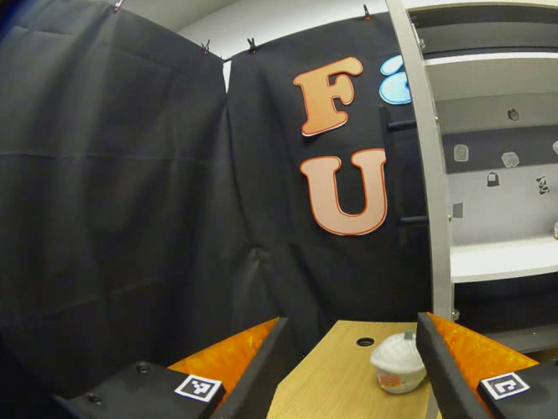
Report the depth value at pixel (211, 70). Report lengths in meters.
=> About 1.002 meters
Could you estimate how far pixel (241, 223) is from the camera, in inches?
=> About 39.5 inches
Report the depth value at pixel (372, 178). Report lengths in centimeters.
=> About 74.4 centimeters
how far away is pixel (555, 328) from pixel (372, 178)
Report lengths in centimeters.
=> About 67.3 centimeters
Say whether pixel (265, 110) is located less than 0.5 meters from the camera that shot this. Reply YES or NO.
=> NO
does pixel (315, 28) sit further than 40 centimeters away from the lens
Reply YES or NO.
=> YES
